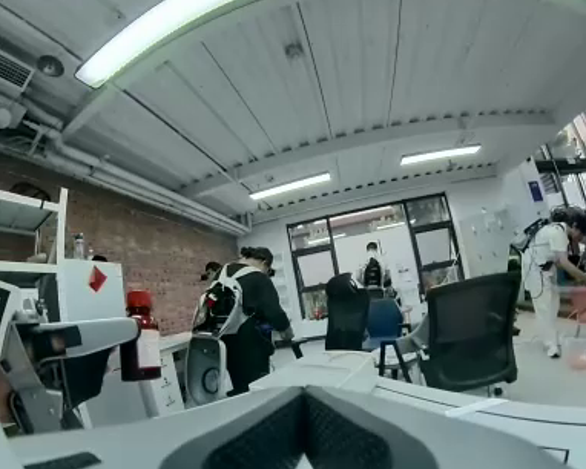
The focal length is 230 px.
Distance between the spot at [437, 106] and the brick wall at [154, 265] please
About 4.00 m
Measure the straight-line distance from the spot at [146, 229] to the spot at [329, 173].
About 2.48 m
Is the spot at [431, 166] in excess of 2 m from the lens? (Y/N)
Y
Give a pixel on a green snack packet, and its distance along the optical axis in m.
Green snack packet not found
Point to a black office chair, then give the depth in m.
[471, 330], 0.88 m
